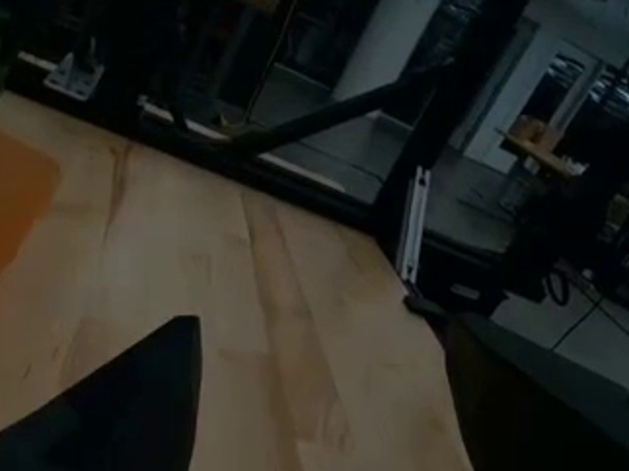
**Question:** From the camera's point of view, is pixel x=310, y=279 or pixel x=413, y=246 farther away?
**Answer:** pixel x=413, y=246

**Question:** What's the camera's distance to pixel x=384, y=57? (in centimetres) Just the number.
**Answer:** 488.1

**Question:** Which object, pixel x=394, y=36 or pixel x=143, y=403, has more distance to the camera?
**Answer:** pixel x=394, y=36

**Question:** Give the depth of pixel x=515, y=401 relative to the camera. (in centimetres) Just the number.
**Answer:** 8.4

